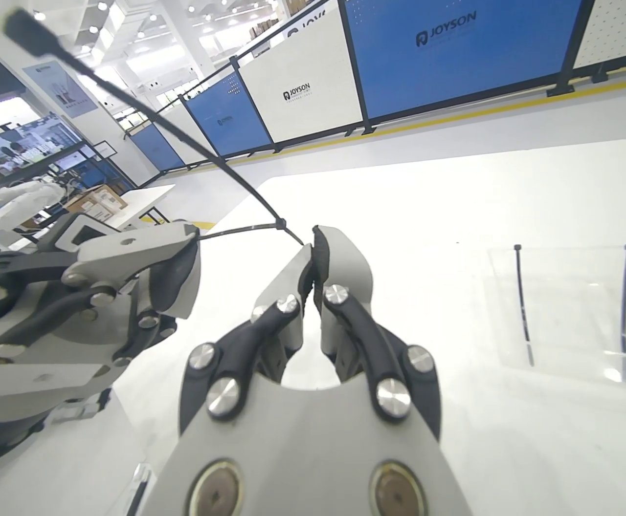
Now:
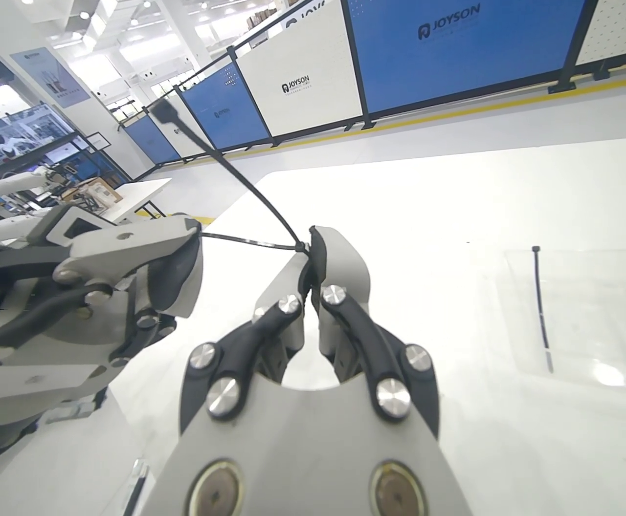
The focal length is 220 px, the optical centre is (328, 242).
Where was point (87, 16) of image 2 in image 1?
[96, 30]
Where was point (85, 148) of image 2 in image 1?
[92, 156]
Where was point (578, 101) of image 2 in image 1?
[576, 104]
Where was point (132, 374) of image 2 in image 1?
[135, 376]
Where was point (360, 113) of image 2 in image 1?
[360, 119]
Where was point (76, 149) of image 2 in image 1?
[83, 158]
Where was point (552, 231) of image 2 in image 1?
[537, 231]
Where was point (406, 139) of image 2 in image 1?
[406, 143]
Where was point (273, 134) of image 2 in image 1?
[274, 140]
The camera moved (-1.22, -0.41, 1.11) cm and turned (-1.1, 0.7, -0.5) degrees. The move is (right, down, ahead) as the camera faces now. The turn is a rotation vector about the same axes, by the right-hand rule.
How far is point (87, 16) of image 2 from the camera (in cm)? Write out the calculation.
Same point in image 1: (96, 30)
Lens distortion: too large to triangulate
Depth by eye ≈ 317.8 cm
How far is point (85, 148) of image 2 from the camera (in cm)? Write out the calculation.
Same point in image 1: (92, 156)
Lens distortion: small
With the camera's turn undone = (92, 156) rotated by (1.1, -0.7, 0.5) degrees = (85, 148)
Parallax in x = 85 - 85 = 0 px, too small to triangulate
Depth by eye ≈ 327.2 cm
